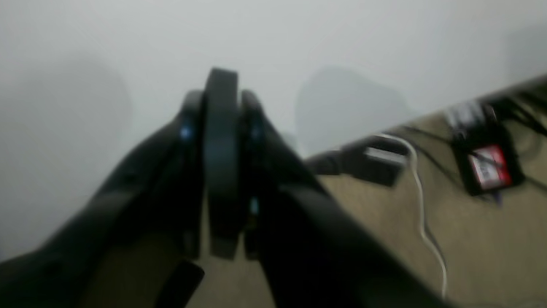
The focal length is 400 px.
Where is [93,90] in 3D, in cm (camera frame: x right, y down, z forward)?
(-8.3, -2.9, 17.2)

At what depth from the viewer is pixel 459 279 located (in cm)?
103.5

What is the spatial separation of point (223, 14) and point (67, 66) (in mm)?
75

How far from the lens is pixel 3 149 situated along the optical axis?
0.188m

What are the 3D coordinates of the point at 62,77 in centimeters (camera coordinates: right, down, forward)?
(-9.7, -3.5, 17.0)

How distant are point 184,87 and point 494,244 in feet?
3.301

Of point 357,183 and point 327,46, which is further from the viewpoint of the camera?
point 357,183

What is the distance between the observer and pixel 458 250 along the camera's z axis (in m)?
1.005

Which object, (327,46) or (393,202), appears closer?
(327,46)

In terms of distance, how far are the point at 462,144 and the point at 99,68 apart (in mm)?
792

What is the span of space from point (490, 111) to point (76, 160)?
788 millimetres

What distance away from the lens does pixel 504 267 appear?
3.319 feet

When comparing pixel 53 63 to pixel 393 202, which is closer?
pixel 53 63

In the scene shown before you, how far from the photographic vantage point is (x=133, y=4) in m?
0.158

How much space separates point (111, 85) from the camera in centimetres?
17.1

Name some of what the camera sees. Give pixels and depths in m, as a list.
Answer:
- power strip (488, 166): 0.818 m

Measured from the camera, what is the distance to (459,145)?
2.736 ft

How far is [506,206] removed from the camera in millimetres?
954
